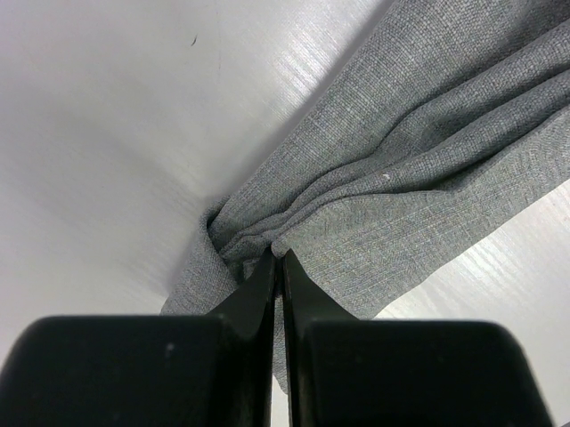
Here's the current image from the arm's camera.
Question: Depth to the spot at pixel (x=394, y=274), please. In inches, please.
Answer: ~6.0 in

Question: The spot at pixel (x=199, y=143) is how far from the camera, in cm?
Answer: ~13.9 cm

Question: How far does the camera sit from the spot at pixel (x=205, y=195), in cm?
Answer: ~14.8 cm

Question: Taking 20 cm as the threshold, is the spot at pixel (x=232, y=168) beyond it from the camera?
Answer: no

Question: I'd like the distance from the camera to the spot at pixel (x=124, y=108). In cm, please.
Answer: ~13.0 cm

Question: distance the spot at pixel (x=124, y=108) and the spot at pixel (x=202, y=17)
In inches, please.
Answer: ~1.7 in

